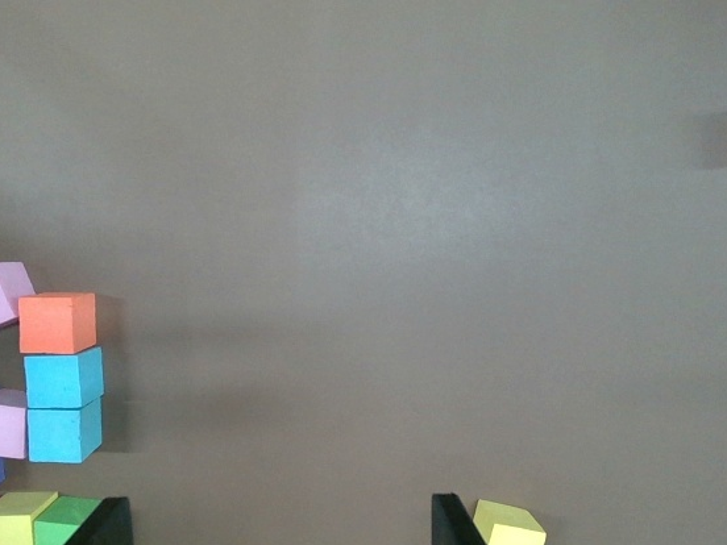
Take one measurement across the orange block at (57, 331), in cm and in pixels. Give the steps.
Real span ≈ 6.6 cm
Opposite edges: (57, 292), (57, 353)
Apparent span = 353 - 292 = 61 px
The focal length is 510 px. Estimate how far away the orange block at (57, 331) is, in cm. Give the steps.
Depth = focal length · real span / apparent span = 510 · 6.6 / 61 = 55.2 cm
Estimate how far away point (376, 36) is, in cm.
56.7
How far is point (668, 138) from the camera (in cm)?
57.5
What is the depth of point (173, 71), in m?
0.573
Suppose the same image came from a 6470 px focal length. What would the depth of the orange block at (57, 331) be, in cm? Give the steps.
Depth = focal length · real span / apparent span = 6470 · 6.6 / 61 = 700.0 cm
